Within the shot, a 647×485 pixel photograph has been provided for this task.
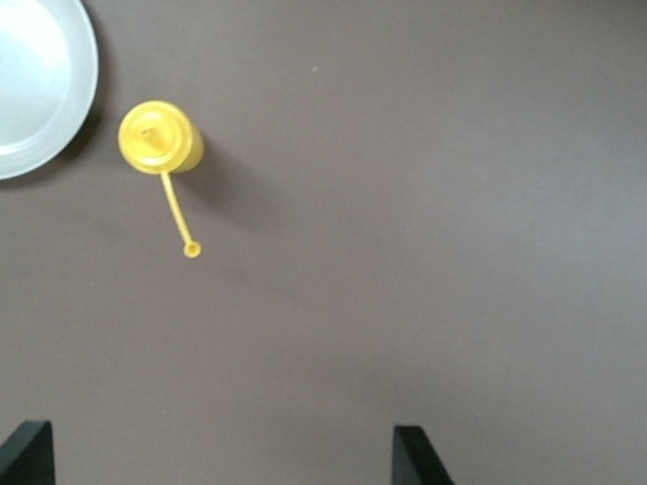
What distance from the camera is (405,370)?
1.839 ft

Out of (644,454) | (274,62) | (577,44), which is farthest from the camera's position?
(644,454)

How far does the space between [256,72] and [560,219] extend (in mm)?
312

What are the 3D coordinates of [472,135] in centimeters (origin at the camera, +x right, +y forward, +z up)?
(13.4, 54.0, 9.8)

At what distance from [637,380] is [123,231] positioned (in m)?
0.510

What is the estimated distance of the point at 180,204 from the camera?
1.678 feet

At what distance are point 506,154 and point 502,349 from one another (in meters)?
0.184

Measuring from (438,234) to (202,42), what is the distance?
10.77 inches

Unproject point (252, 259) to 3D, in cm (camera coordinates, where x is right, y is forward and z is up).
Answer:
(-6.6, 52.7, -1.6)

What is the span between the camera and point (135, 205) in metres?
0.506

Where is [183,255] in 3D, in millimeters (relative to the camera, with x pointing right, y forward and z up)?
(-128, 518, -12)

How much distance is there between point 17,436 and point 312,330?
41.6 cm

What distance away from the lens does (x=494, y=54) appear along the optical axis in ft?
1.748

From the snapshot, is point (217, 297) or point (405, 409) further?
point (405, 409)

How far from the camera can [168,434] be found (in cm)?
53.9

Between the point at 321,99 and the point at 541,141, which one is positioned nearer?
the point at 321,99

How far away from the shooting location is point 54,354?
1.688 ft

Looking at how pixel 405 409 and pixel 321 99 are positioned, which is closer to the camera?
pixel 321 99

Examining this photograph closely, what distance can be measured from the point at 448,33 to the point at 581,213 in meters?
0.208

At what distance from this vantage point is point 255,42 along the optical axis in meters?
0.501

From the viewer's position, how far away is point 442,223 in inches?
21.52

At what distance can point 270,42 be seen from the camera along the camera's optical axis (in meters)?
0.503

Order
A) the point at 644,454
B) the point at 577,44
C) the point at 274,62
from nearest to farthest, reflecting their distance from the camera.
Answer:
the point at 274,62, the point at 577,44, the point at 644,454
